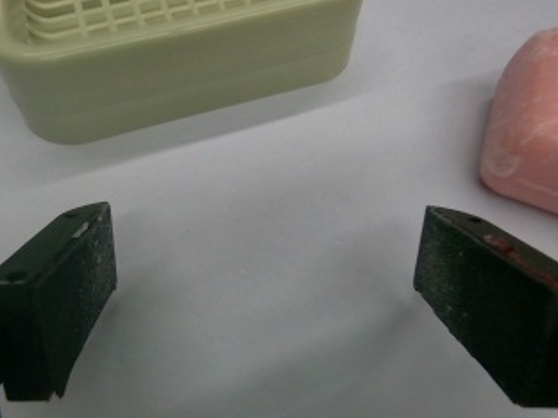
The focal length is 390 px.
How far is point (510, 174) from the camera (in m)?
0.108
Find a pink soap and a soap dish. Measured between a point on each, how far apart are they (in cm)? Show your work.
Pink soap: at (549, 124), depth ≈ 10.1 cm
Soap dish: at (161, 61), depth ≈ 11.4 cm
Gap across the image ≈ 10.6 cm
Depth gap = 11.4 - 10.1 = 1.3 cm
Straight-line distance = √(gap across the image² + depth gap²) = √(10.6² + 1.3²) = 10.7 cm
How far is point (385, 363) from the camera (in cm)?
9.7
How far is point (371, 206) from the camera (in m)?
0.119
